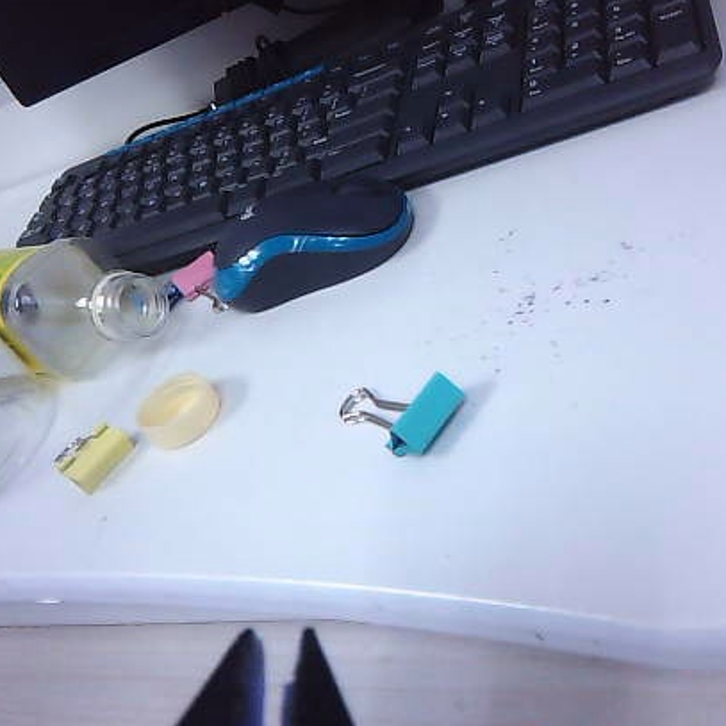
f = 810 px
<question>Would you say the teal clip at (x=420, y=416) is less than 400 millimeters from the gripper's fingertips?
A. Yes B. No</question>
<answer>A. Yes</answer>
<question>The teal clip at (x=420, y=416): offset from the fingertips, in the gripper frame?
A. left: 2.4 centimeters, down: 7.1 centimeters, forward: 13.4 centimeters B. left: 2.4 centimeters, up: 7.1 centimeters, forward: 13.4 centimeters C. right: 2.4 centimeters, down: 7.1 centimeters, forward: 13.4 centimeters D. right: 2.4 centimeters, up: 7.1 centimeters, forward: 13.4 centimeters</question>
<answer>C. right: 2.4 centimeters, down: 7.1 centimeters, forward: 13.4 centimeters</answer>
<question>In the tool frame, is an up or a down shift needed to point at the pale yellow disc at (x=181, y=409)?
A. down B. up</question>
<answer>A. down</answer>
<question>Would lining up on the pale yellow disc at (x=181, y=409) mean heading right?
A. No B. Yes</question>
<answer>A. No</answer>
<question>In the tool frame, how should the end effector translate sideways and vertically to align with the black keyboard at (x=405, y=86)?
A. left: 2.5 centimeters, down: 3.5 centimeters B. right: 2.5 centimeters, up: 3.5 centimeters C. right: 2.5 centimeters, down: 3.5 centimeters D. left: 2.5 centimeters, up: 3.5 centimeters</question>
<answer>C. right: 2.5 centimeters, down: 3.5 centimeters</answer>
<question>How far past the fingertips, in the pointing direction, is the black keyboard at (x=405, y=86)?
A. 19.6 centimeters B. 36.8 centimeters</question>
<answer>B. 36.8 centimeters</answer>
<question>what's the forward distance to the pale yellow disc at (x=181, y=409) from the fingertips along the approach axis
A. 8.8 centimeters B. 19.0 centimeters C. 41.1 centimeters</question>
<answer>B. 19.0 centimeters</answer>
